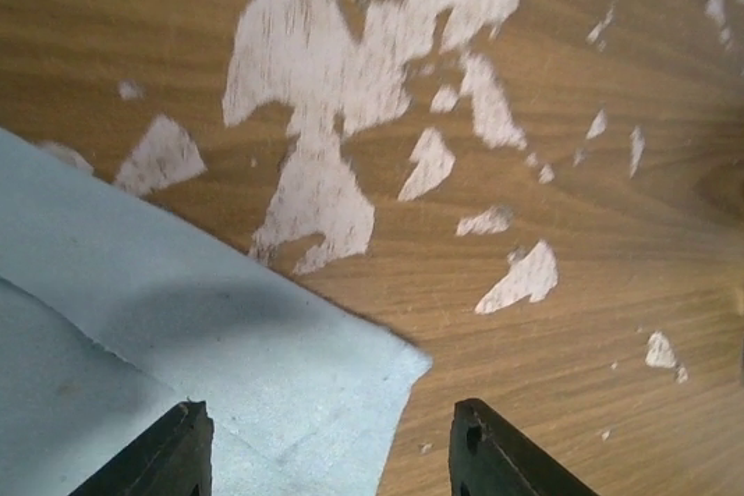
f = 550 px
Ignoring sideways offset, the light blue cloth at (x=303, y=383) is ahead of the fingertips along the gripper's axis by 25 mm.
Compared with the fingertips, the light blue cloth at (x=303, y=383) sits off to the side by 6 mm to the left.
